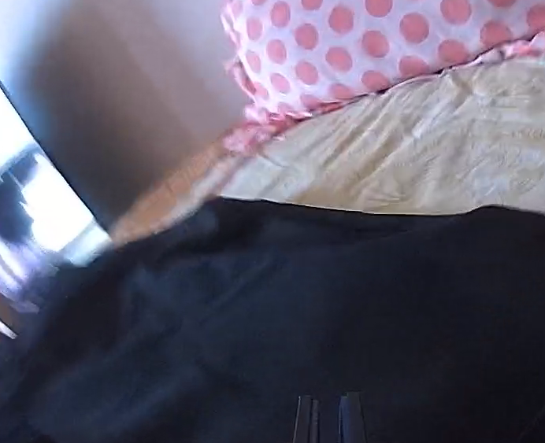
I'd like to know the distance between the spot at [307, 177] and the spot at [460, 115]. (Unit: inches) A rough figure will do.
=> 5in
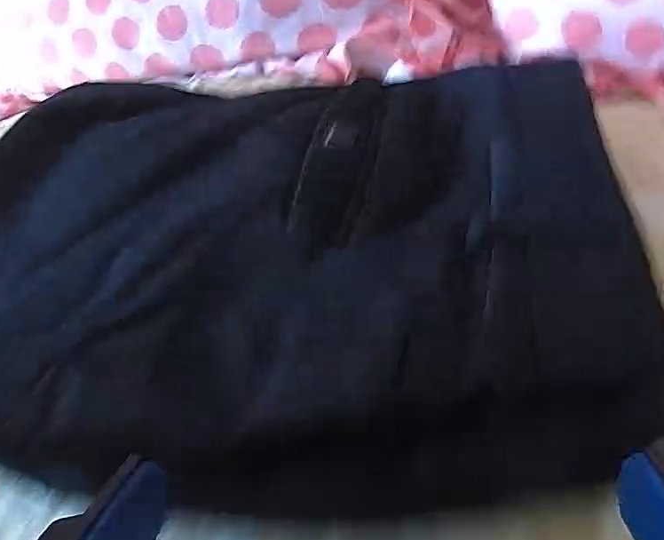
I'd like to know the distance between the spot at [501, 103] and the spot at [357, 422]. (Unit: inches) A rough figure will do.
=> 6in
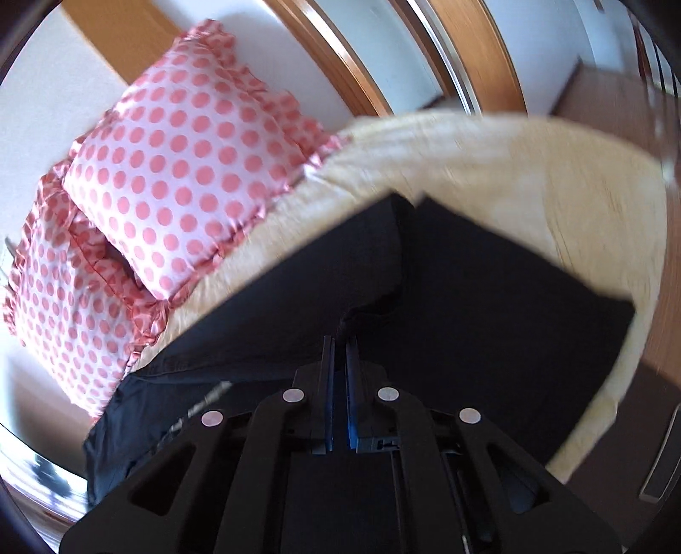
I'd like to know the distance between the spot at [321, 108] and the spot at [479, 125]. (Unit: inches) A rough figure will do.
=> 16in
